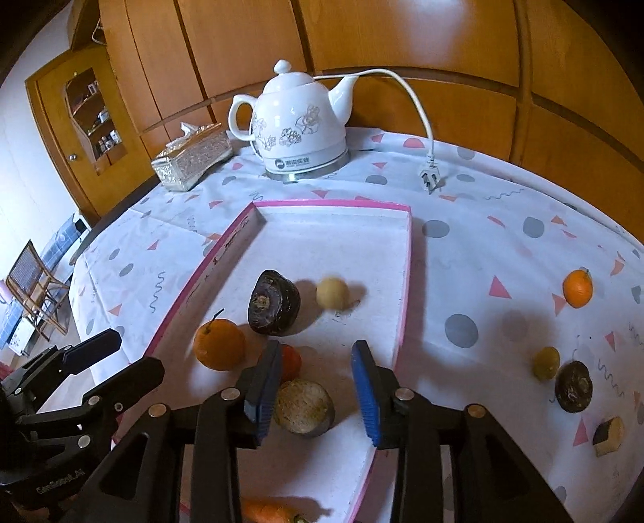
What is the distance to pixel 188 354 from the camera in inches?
7.64

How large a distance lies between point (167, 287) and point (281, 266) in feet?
0.500

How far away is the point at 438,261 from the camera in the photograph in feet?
0.699

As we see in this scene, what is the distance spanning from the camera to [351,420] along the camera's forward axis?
14.1 cm

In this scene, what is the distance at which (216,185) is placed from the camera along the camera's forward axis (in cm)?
42.6

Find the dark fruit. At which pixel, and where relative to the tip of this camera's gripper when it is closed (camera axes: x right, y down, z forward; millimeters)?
(273,309), offset (-32, -15, 48)

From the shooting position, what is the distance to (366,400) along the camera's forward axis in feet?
0.272

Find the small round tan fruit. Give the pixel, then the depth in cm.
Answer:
[331, 293], 18.5 cm

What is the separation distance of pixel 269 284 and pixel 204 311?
0.289 feet

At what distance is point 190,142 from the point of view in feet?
1.389

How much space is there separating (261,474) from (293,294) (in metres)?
0.133

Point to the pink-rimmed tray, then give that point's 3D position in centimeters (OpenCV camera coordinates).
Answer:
(404, 281), at (6.6, 0.1, 17.9)

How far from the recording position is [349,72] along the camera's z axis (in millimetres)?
327

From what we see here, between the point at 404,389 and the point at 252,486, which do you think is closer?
the point at 404,389

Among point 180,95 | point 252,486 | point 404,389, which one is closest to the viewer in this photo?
point 404,389

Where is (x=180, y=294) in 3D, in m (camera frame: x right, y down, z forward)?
(-0.125, 0.013, 0.203)

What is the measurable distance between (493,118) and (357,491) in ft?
1.536

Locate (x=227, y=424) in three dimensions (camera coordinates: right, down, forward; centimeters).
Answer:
(-2.7, 4.4, 6.3)

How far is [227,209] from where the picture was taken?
0.350 m

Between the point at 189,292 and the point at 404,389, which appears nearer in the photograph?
the point at 404,389
